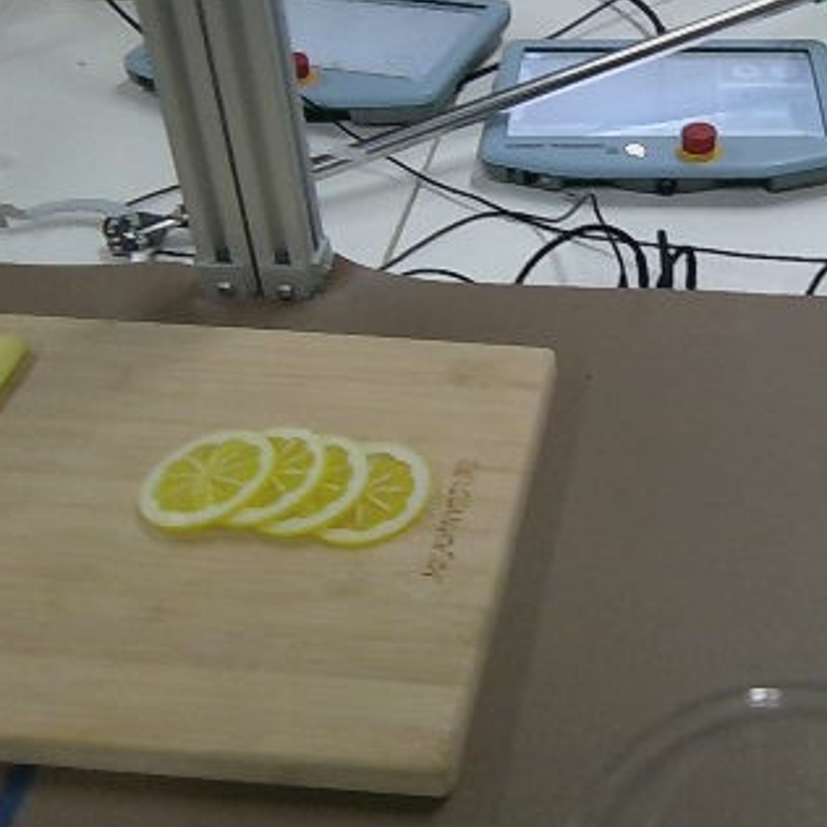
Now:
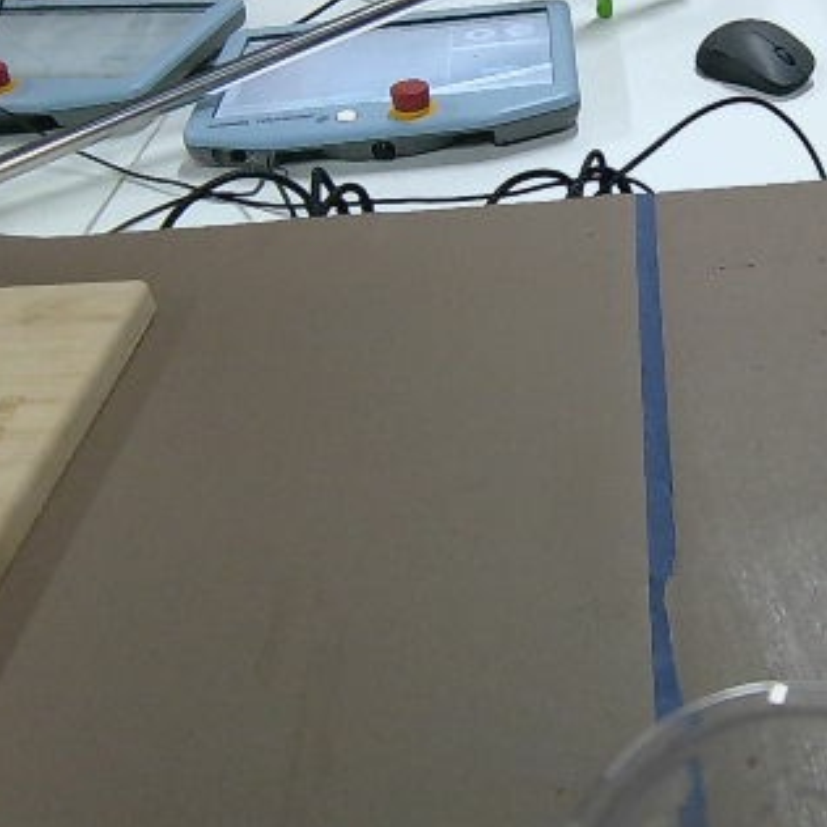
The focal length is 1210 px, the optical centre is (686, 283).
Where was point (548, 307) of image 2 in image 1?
out of view
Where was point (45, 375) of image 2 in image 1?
[491, 441]
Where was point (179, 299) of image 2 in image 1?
[572, 367]
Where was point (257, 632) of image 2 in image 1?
[728, 725]
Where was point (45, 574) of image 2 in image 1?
[526, 640]
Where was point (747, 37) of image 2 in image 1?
out of view
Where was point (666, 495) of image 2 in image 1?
out of view
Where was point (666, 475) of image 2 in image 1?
out of view
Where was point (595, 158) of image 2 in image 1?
out of view
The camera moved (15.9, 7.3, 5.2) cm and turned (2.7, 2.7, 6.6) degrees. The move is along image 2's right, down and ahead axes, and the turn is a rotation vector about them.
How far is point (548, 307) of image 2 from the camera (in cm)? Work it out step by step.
Match in image 1: out of view, so can't triangulate
Estimated depth ~ 55.7 cm
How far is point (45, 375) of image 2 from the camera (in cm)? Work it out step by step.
Match in image 1: (491, 441)
Lens distortion: small
With the camera's turn undone = (491, 441) rotated by (-2.7, -2.7, -6.6) degrees = (454, 526)
Shift in x = 454 - 45 = 409 px
Pixels from centre = 454 - 686 = -232 px
Depth = (focal length * move right - pixels from centre * move ahead) / shift = (1210 * 15.9 - (-232) * 5.2) / 409 = (19239 - (-1206.4)) / 409 = 20445.4 / 409 = 50.0 cm
